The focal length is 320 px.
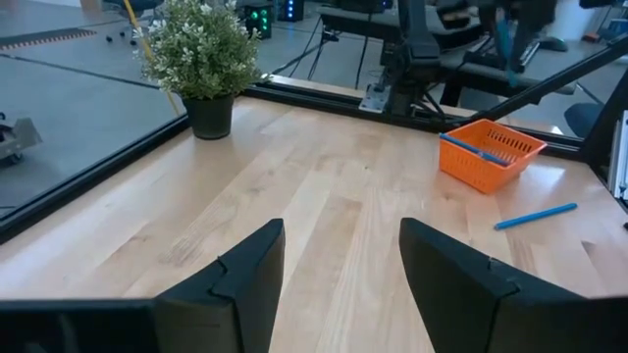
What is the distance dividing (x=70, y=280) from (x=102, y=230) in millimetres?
70

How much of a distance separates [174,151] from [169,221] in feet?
0.563

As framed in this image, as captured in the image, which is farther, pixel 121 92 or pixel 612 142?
pixel 121 92

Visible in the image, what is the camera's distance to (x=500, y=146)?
57.3 centimetres

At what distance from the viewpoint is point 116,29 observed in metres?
4.118

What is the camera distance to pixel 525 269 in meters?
0.361

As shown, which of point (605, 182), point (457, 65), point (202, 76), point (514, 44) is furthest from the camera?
point (457, 65)

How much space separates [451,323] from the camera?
75mm

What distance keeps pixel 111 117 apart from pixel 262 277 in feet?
9.577

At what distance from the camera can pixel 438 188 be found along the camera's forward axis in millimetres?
482

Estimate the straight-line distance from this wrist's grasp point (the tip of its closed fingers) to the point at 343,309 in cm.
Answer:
22.0

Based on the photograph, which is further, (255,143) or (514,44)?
(255,143)

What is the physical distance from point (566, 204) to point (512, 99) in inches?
8.67

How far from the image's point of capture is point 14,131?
1.827 meters

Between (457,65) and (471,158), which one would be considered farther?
(457,65)

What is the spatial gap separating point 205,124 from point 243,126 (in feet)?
0.296

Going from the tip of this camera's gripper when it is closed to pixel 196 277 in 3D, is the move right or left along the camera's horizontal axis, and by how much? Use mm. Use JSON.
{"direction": "left", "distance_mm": 35}

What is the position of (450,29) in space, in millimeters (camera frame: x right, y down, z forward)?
(196, -218, 459)

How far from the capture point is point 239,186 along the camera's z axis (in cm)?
45.0

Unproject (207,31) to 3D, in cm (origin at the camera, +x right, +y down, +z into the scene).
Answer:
(-15.1, -20.5, 43.8)

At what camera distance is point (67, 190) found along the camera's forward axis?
39.3cm

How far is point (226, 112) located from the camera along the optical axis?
53.1cm

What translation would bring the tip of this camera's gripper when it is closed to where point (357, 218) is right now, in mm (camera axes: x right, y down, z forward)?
(43, 31, 305)

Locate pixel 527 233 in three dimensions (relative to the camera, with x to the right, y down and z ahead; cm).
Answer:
(27.6, 7.1, 41.1)

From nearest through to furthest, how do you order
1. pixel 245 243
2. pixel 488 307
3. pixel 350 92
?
1. pixel 488 307
2. pixel 245 243
3. pixel 350 92

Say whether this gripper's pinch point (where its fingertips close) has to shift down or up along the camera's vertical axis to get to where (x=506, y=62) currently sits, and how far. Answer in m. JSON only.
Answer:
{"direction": "up", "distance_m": 0.161}

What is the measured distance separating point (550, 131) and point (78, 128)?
274.9 centimetres
